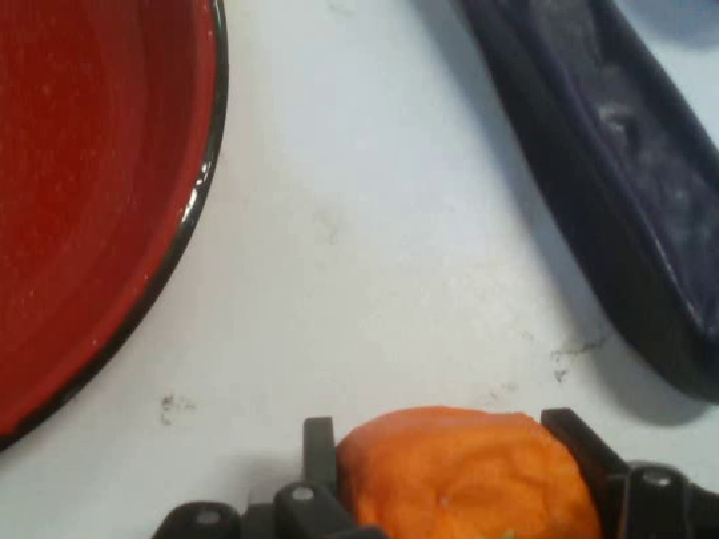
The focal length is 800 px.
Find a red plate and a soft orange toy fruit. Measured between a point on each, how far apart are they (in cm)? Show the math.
Red plate: pixel (45, 132), depth ≈ 24.2 cm
Soft orange toy fruit: pixel (474, 491), depth ≈ 14.6 cm
Gap in the image plane ≈ 13.8 cm
Depth gap = 24.2 - 14.6 = 9.6 cm
Straight-line distance = √(gap in the image plane² + depth gap²) = √(13.8² + 9.6²) = 16.8 cm
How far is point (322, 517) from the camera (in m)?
0.127
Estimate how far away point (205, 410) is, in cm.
23.4
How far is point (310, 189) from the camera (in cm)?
24.8
